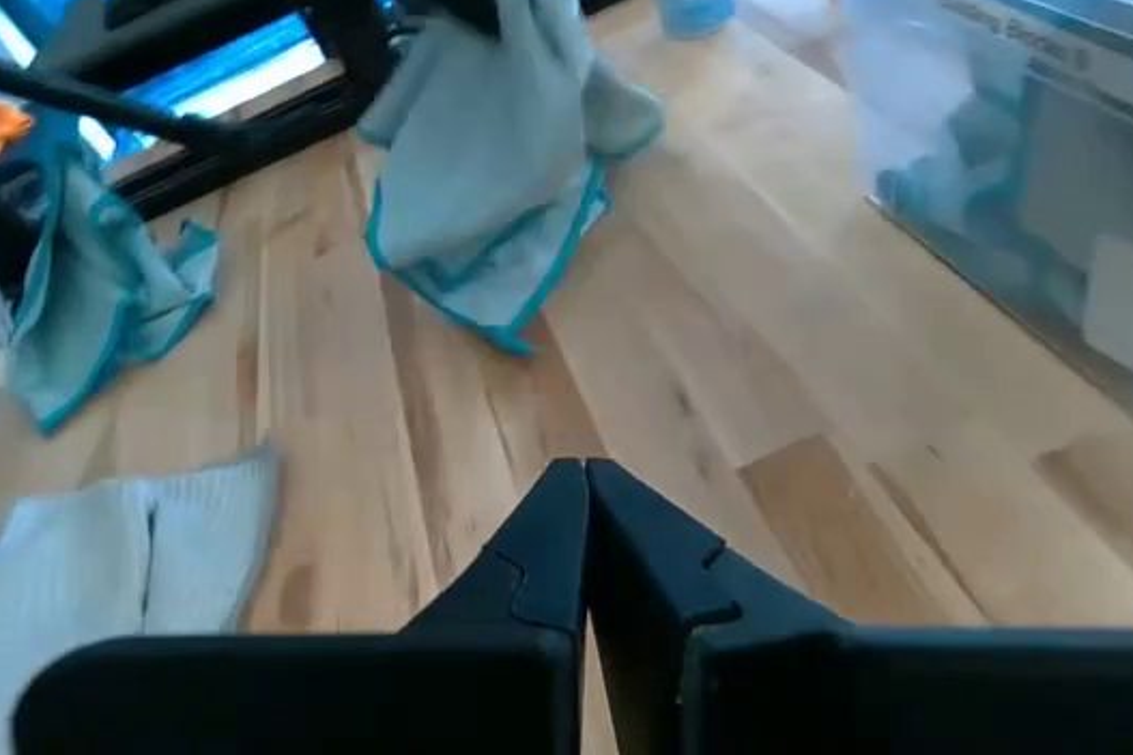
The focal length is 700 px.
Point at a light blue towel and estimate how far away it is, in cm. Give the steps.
Pixel: (117, 295)
Endpoints: (26, 284), (197, 318)
Size in pixels = √((197 − 26)² + (318 − 284)²) = 174 px
Actual size ≈ 11.9 cm
Distance from the camera = focal length × actual size / size in pixels = 700 × 11.9 / 174 = 47.9 cm
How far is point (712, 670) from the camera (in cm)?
5.4
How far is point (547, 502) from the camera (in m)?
0.09
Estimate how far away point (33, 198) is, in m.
0.63
